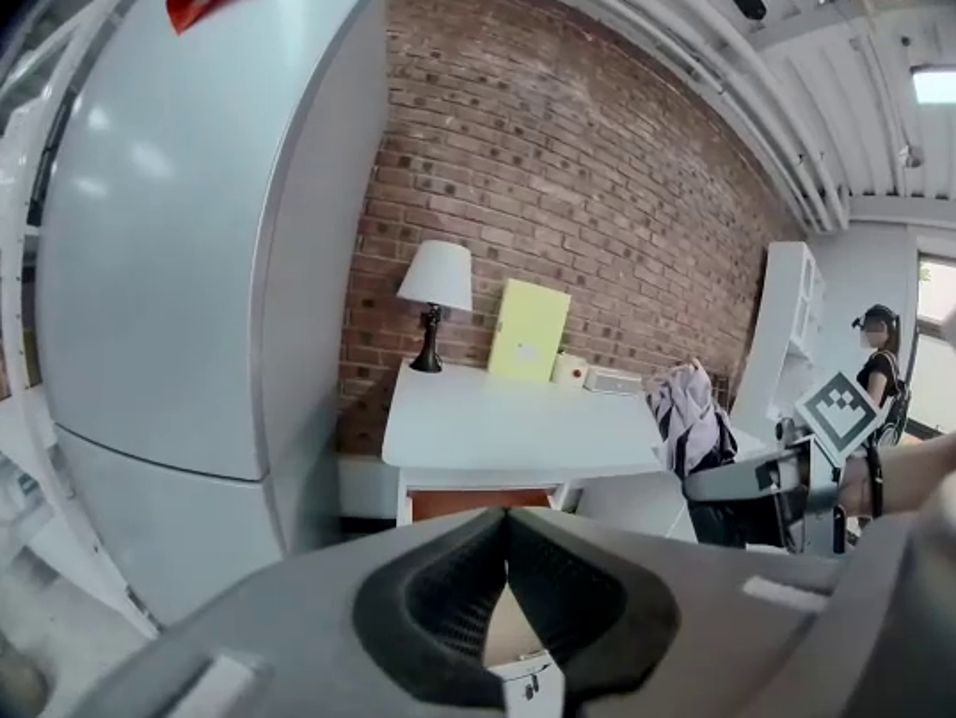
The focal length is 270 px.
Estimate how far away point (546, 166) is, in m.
0.800
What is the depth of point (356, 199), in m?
0.557
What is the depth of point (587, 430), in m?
0.581
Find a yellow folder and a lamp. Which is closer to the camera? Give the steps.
Yellow folder: at (533, 313), depth ≈ 86.4 cm
Lamp: at (439, 279), depth ≈ 64.3 cm
Depths: 64.3 < 86.4
Closer: lamp
